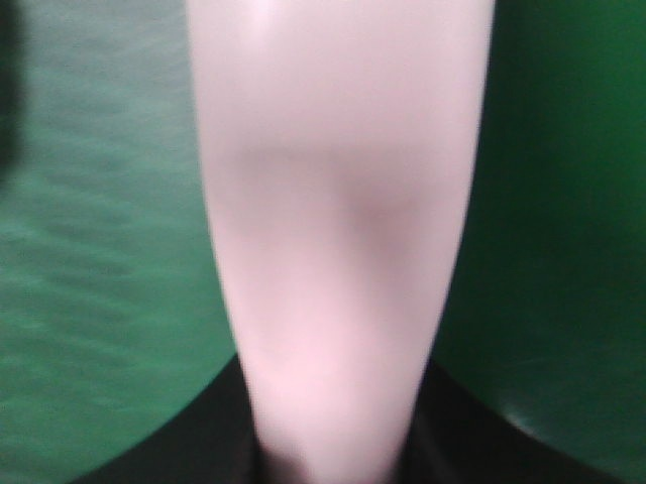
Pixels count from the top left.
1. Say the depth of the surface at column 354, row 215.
Looks like 7.0 cm.
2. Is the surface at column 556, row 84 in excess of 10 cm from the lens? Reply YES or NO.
YES.
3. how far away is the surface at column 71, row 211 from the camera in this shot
About 18.3 cm from the camera.
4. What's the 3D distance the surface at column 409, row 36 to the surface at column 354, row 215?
Around 2.4 cm, point to point.
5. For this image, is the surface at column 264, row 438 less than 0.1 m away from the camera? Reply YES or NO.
YES.
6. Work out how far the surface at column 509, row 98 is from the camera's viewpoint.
The depth is 16.4 cm.
